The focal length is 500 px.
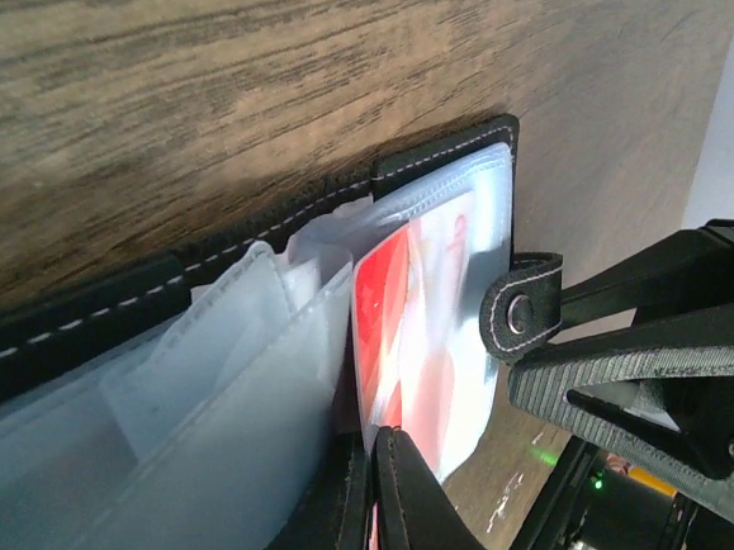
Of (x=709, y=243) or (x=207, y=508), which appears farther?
(x=709, y=243)

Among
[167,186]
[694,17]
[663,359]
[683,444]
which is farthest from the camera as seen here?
[694,17]

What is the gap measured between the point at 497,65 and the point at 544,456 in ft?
0.82

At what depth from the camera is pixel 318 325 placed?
0.275 feet

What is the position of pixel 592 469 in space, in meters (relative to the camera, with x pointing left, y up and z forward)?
(-0.178, -0.153, 0.387)

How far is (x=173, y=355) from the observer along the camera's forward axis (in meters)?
0.07

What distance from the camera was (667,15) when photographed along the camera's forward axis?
0.739 ft

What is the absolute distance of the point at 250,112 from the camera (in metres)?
0.07

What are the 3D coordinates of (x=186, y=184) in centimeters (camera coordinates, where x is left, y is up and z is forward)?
(2.3, 1.2, 6.4)

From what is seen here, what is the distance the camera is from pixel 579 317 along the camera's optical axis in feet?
0.53

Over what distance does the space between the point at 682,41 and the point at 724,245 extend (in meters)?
0.17

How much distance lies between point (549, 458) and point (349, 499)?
0.28m

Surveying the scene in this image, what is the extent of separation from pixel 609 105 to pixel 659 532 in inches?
12.25

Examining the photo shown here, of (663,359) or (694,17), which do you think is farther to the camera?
(694,17)

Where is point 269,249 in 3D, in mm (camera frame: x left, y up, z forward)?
(15, 4, 76)

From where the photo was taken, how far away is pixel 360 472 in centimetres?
7.7

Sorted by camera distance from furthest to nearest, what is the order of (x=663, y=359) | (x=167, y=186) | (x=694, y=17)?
(x=694, y=17) > (x=663, y=359) > (x=167, y=186)

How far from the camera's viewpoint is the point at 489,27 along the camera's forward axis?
11.1cm

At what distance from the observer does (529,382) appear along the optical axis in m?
0.14

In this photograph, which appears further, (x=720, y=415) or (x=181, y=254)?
(x=720, y=415)

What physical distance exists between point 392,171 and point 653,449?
11.3 centimetres

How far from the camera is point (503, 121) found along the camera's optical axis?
0.407 feet

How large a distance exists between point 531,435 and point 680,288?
0.411 feet
